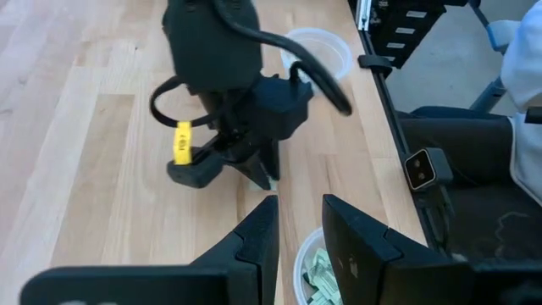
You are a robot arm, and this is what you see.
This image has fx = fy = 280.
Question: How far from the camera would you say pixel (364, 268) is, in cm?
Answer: 6.8

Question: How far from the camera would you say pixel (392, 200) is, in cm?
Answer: 35.5

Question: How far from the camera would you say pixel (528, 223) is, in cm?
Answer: 61.1

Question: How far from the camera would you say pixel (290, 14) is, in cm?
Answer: 51.4

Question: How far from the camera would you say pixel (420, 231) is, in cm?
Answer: 34.0

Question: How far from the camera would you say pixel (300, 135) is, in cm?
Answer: 38.5

